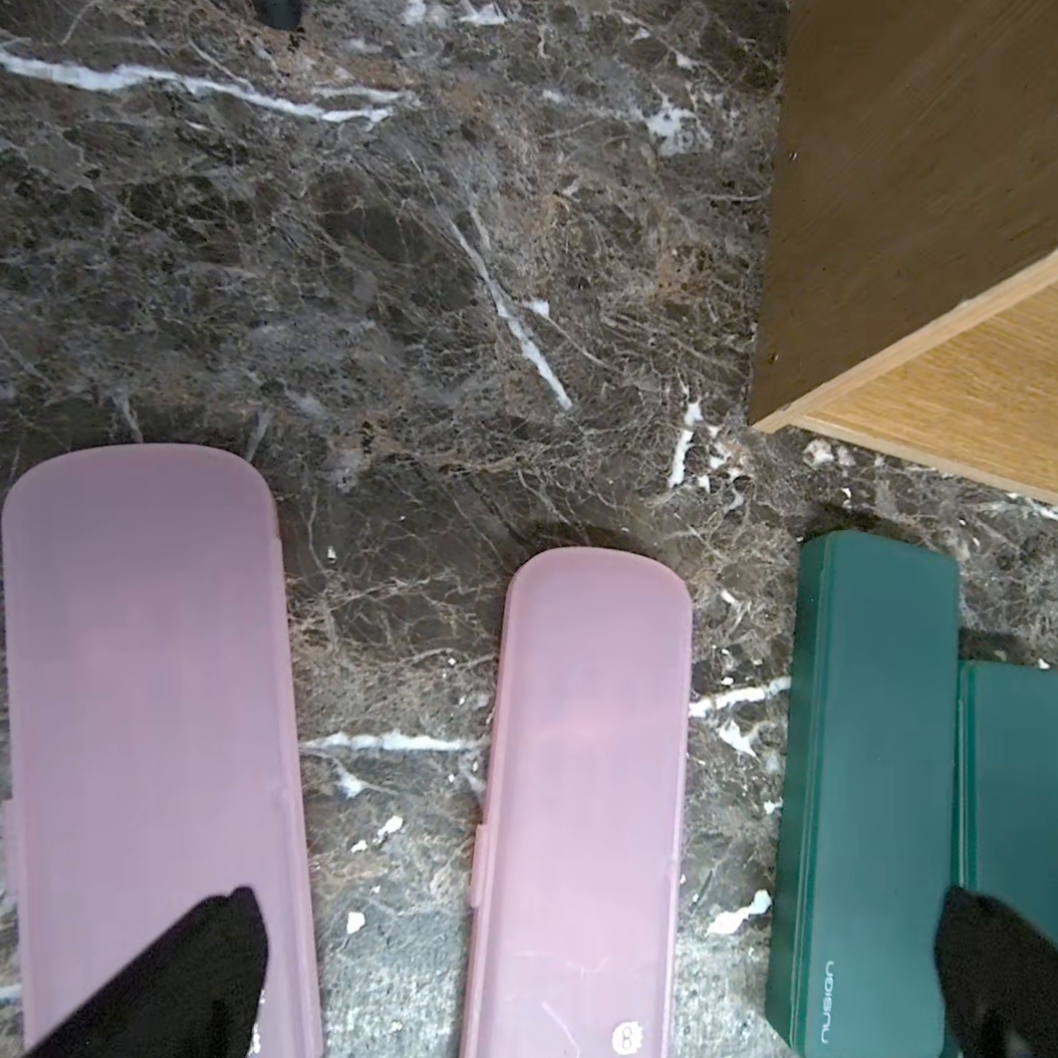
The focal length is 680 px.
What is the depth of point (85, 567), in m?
0.206
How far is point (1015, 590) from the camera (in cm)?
35.2
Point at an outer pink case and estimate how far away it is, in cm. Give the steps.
Position in the image: (579, 836)
Edge pixels: (474, 853), (678, 867)
Size in the image = sqrt((678 - 474)^2 + (867 - 853)^2) = 204 px
Actual size: about 7.5 cm
Depth = focal length * actual size / size in the image = 680 * 7.5 / 204 = 25.0 cm
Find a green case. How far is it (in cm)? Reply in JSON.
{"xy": [853, 1000], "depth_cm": 25.9}
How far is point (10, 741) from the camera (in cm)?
20.8
